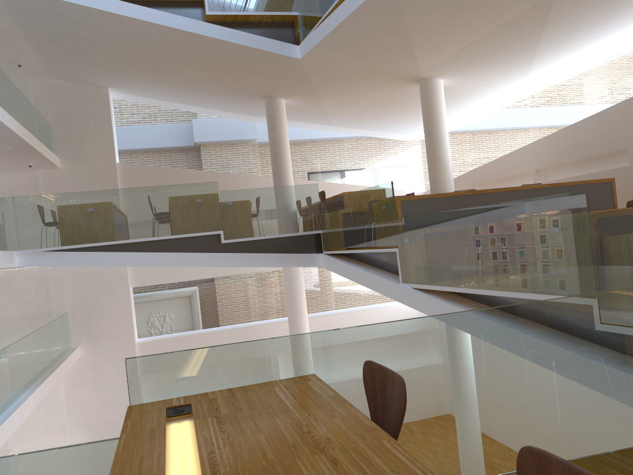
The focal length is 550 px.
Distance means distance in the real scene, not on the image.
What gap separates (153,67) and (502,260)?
8.09m

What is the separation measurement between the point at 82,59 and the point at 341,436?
10.8 metres

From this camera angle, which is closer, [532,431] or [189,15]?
[532,431]

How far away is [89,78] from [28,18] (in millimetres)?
2793

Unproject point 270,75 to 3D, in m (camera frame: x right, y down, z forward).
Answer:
(-0.84, -2.96, 9.98)

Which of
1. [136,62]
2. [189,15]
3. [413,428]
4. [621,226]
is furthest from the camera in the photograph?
[136,62]

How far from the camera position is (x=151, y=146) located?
12822 millimetres

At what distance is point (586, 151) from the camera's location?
347 inches

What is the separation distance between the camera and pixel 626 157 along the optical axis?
8331mm

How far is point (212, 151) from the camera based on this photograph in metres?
13.2

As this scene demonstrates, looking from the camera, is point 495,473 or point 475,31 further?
point 475,31

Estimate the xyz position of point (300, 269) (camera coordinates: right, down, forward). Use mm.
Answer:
(-332, 670, 11531)

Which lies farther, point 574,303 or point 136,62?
point 136,62

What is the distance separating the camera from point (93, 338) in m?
12.0

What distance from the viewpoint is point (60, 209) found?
793 cm

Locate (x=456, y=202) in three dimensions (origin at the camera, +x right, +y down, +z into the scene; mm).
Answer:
(1724, -430, 6750)

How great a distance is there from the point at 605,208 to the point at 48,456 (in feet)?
23.7

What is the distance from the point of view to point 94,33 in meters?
9.12

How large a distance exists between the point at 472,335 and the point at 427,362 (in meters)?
0.25

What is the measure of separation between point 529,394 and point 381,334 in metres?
0.78

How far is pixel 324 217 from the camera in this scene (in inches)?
343

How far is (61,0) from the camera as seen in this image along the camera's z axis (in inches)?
317

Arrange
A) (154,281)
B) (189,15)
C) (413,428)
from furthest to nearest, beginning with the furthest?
(154,281) → (189,15) → (413,428)
